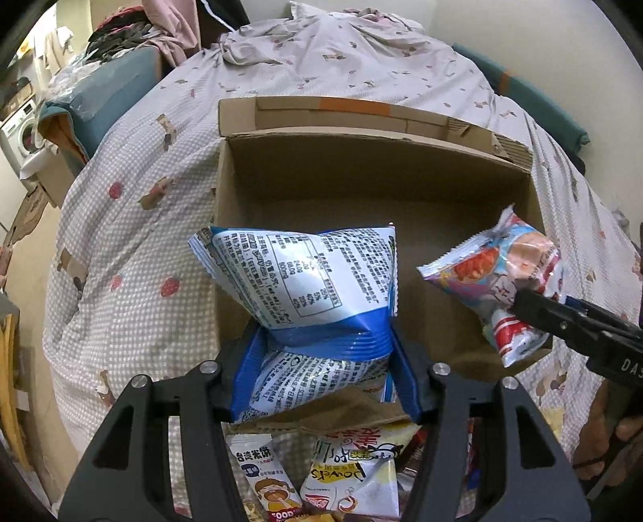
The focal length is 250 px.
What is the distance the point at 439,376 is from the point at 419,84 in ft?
2.720

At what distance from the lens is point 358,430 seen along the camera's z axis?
0.138 meters

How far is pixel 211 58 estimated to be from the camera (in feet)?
1.808

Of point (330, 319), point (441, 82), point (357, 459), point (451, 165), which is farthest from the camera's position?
point (441, 82)

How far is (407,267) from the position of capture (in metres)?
0.241

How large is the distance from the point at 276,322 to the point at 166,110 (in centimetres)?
45.1

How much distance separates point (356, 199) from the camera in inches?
9.68

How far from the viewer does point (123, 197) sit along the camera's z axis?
9.82 inches

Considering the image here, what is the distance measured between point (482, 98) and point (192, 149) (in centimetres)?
83.8

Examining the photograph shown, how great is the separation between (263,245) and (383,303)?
0.050m

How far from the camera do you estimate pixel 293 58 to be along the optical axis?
0.640m

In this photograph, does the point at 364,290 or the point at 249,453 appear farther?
the point at 249,453

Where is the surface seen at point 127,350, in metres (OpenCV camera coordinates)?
(-0.203, 0.097, 0.184)

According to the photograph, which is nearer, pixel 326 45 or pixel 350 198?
pixel 350 198

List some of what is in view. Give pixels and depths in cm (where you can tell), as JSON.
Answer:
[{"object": "loose snack packs", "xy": [354, 474]}, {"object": "blue-and-white bag", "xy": [306, 281], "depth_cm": 8.4}, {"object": "cardboard box", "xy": [362, 180], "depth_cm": 21.0}]

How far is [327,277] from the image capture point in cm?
8.6

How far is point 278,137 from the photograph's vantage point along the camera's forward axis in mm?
142

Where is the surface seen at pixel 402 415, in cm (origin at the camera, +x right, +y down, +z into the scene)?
(5.0, 9.8, 12.5)
